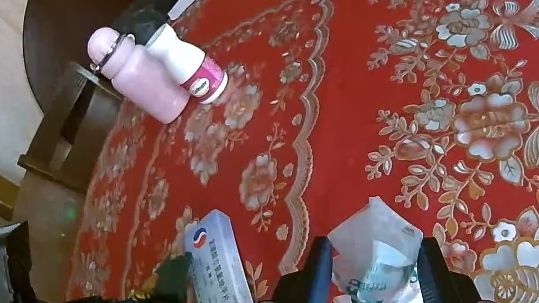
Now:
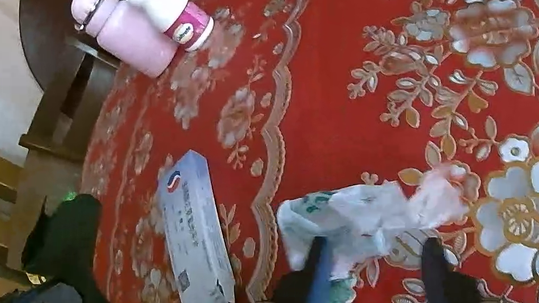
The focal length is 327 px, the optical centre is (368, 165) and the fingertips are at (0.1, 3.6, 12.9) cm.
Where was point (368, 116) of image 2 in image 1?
[384, 197]
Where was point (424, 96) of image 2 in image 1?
[432, 183]
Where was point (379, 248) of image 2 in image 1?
out of view
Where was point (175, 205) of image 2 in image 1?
[202, 260]
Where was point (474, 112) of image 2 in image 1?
[473, 199]
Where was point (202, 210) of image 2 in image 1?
[231, 268]
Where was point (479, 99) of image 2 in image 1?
[477, 187]
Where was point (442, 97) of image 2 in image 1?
[447, 184]
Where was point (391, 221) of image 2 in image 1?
[405, 294]
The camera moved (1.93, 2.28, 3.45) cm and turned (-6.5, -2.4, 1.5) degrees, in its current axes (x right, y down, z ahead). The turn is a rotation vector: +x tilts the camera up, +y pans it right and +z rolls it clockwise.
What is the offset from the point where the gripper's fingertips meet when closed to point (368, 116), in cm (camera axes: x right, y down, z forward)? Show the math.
Match in image 1: (384, 197)
Lens distortion: small
Without the rotation = (384, 197) rotated by (6.5, 2.4, -1.5) degrees = (398, 159)
Parallax in y = 159 - 116 = 43 px
Pixels from centre = 159 - 165 = -6 px
Depth = (focal length * move down - pixels from centre * move ahead) / parallax = (327 * 2.28 - (-6) * 3.45) / 43 = (745.56 - (-20.7)) / 43 = 766.26 / 43 = 17.8 cm
Right of the camera = (x - centre x) * depth / focal length = (368 - 368) * 17.8 / 327 = 0.0 cm
Down from the camera = (y - centre y) * depth / focal length = (116 - 165) * 17.8 / 327 = -2.7 cm
Offset = (right, down, depth) - fingertips = (0.0, -2.7, 17.8) - (0.1, 3.6, 12.9) = (-0.1, -6.3, 4.9) cm
Would the fingertips close on that exact spot? no
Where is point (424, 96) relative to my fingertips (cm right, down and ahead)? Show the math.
Match in image 1: (432, 183)
Lens distortion: small
Without the rotation = (432, 183) rotated by (6.5, 2.4, -1.5) degrees = (446, 144)
Parallax in y = 144 - 96 = 48 px
Pixels from centre = 144 - 165 = -21 px
Depth = (focal length * move down - pixels from centre * move ahead) / parallax = (327 * 2.28 - (-21) * 3.45) / 48 = (745.56 - (-72.45)) / 48 = 818.01 / 48 = 17.0 cm
Right of the camera = (x - centre x) * depth / focal length = (424 - 368) * 17.0 / 327 = 2.9 cm
Down from the camera = (y - centre y) * depth / focal length = (96 - 165) * 17.0 / 327 = -3.6 cm
Offset = (right, down, depth) - fingertips = (2.9, -3.6, 17.0) - (0.1, 3.6, 12.9) = (2.8, -7.2, 4.1) cm
Would the fingertips close on that exact spot? no
